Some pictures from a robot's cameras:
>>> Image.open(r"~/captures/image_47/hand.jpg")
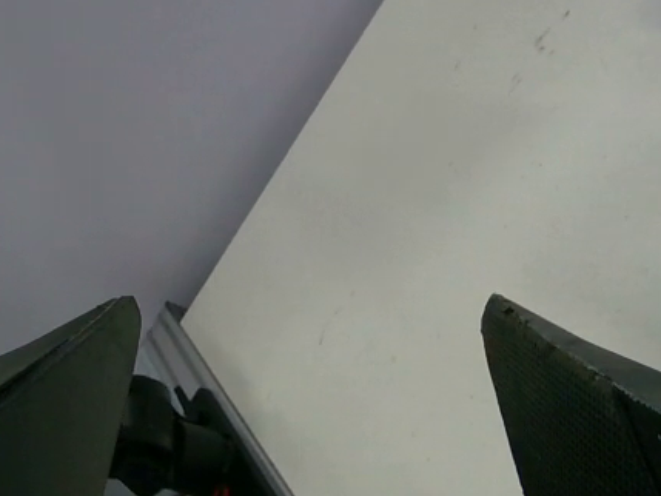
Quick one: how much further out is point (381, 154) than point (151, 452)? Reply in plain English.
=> Roughly 5.6 inches.
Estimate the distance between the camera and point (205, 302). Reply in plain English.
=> Approximately 30.8 inches.
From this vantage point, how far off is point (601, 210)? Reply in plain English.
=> 17.3 inches from the camera.
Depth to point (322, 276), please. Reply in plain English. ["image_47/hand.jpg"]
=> It's about 24.9 inches away.
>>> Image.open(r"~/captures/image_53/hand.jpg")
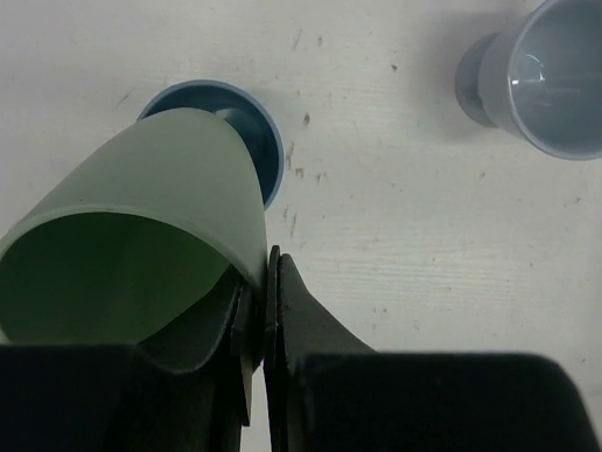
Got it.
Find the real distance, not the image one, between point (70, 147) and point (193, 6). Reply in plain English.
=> Around 5.3 inches, point to point.
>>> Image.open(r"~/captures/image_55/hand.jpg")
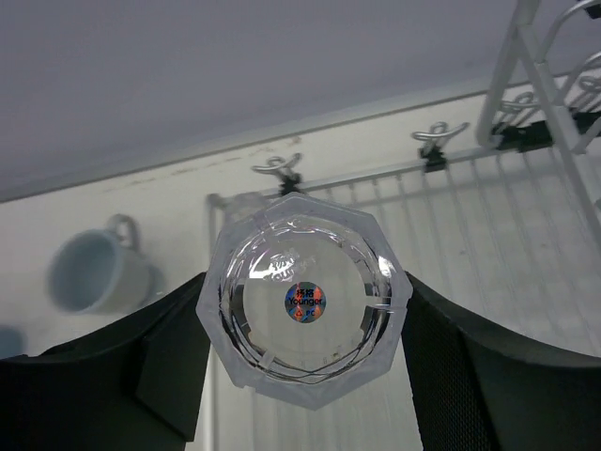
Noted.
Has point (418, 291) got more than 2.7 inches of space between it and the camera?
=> Yep
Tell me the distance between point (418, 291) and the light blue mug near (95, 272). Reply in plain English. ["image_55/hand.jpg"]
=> 15.1 inches or so.
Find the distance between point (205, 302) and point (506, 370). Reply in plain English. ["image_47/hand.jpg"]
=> About 26.9 inches, straight-line.
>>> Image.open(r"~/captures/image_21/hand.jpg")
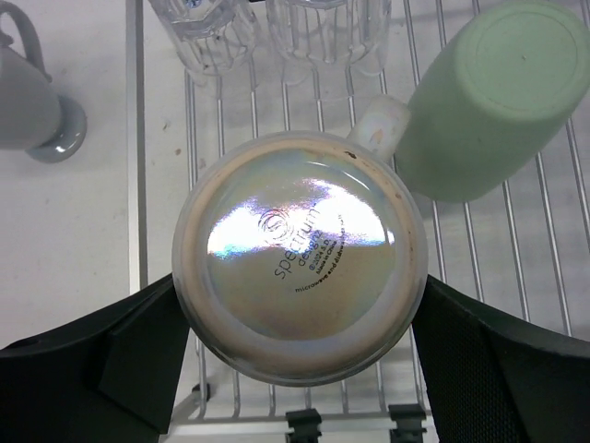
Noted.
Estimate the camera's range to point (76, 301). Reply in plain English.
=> 12.1 inches, roughly.
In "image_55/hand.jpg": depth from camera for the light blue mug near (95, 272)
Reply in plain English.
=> Looks like 15.5 inches.
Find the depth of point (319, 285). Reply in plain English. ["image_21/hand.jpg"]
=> That's 4.5 inches.
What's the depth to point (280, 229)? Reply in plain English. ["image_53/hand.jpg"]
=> Somewhere near 13.5 inches.
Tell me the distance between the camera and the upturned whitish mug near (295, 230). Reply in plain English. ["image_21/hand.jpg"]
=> Its depth is about 4.7 inches.
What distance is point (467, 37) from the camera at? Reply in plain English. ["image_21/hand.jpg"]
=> I'd say 5.7 inches.
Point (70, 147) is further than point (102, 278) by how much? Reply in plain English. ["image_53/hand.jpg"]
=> 6.6 inches farther.
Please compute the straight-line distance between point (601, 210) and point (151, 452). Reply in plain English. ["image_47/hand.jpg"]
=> About 16.0 inches apart.
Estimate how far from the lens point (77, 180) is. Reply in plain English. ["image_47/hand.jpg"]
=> Somewhere near 28.4 inches.
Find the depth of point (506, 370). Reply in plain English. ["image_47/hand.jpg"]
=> The camera is 5.2 inches from point (506, 370).
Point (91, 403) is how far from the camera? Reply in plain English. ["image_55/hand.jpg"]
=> 2.5 inches, roughly.
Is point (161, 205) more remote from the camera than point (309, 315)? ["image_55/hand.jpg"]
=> Yep
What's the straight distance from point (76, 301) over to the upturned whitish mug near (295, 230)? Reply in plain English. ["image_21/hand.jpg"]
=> It comes to 10.9 inches.
